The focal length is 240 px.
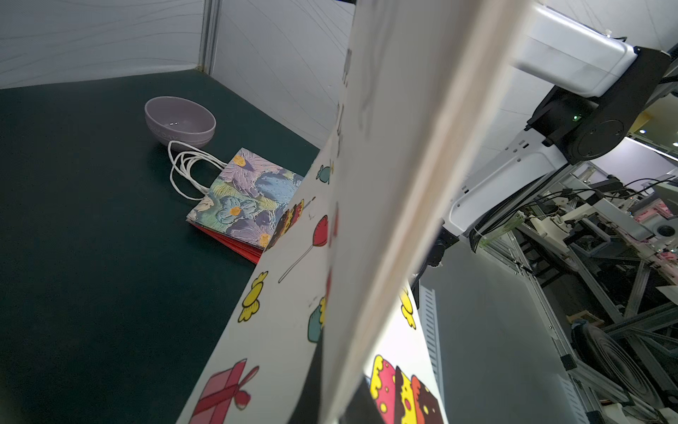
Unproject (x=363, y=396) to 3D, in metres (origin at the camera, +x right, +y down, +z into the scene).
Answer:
(0.007, 0.047, 0.061)

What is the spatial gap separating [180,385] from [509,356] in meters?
0.614

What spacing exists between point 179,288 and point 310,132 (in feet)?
1.927

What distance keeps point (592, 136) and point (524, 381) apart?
0.454 metres

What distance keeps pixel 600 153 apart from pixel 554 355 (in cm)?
51.3

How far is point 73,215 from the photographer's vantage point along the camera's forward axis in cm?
31.0

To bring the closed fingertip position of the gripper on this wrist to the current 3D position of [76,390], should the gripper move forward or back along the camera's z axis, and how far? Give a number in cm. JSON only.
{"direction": "forward", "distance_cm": 12.2}

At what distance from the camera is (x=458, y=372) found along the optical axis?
0.423m

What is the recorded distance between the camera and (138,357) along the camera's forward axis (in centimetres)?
25.0

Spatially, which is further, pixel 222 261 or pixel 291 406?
pixel 222 261

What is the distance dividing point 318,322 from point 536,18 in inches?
14.17

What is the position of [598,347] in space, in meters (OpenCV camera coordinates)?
(1.094, 0.558, 0.985)

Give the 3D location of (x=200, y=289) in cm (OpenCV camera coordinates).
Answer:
(-18.1, 10.7, 32.0)

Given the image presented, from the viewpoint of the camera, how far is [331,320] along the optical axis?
87mm

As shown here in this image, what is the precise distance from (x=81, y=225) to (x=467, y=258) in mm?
830

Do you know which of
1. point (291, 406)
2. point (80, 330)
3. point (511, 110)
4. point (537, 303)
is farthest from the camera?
point (537, 303)

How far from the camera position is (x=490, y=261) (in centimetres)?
76.4

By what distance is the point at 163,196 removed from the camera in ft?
1.267

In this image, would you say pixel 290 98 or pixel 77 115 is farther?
pixel 290 98

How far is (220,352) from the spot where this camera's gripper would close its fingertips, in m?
0.081

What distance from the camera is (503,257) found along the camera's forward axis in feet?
2.732

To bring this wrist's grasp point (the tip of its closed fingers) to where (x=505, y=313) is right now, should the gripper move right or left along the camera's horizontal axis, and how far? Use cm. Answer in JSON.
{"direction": "right", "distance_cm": 43.6}

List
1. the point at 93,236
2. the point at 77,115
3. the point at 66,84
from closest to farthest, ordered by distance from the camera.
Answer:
1. the point at 93,236
2. the point at 77,115
3. the point at 66,84

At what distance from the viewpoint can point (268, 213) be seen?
1.382ft

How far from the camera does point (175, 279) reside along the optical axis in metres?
0.315

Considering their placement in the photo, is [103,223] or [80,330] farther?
[103,223]

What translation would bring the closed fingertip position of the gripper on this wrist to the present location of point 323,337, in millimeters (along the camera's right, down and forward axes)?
(-4, -7, -11)
